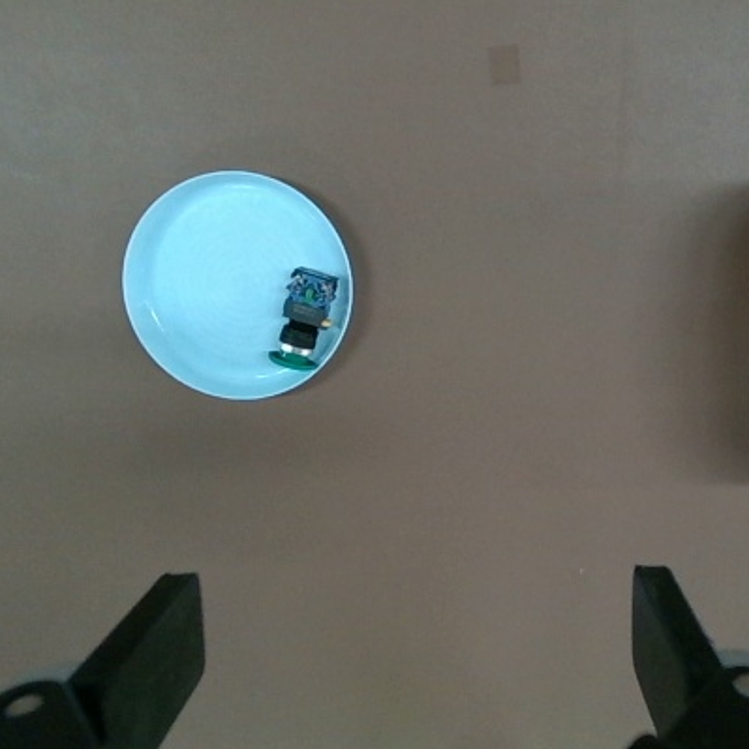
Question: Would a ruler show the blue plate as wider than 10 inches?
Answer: nope

